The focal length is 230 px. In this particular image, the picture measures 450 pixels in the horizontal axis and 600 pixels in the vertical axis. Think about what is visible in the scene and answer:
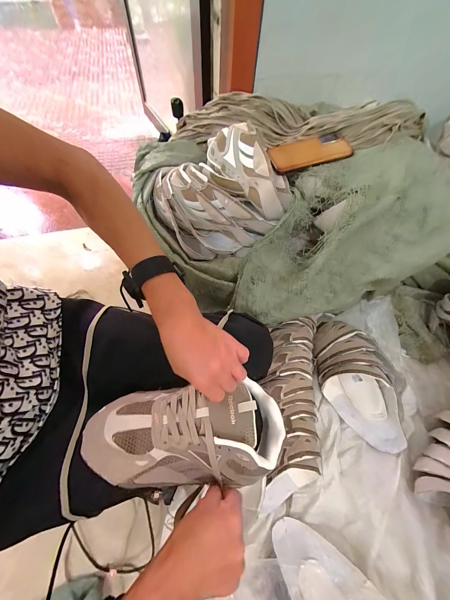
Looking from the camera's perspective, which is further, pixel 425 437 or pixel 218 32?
pixel 218 32

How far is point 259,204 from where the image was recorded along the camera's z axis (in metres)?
0.501

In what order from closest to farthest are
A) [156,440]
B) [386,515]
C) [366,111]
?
[156,440] < [366,111] < [386,515]

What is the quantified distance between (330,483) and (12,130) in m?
0.809

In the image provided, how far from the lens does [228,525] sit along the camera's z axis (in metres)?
0.233

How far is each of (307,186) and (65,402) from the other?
0.561m

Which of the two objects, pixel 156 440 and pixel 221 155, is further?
pixel 221 155

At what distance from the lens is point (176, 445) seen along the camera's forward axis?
277mm

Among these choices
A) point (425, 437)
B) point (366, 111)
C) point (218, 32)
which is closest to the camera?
point (366, 111)

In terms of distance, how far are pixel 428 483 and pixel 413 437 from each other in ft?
0.367

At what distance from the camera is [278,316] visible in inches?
22.67

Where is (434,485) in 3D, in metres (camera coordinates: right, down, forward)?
(0.460, 0.407, 0.506)

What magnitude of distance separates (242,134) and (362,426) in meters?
0.779

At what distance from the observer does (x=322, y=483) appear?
0.543 m

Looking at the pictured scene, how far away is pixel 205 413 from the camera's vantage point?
290 millimetres

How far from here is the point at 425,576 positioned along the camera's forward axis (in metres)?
0.475

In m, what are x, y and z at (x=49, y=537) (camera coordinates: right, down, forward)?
(-0.392, 0.529, 0.515)

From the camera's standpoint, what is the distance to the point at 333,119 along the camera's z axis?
492 mm

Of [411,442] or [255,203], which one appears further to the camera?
[411,442]

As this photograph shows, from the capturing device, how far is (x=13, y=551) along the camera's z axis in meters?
0.499

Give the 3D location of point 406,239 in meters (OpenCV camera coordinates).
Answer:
(0.349, -0.117, 0.445)

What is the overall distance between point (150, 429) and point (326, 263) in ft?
1.474

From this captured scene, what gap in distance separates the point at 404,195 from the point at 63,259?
1074mm
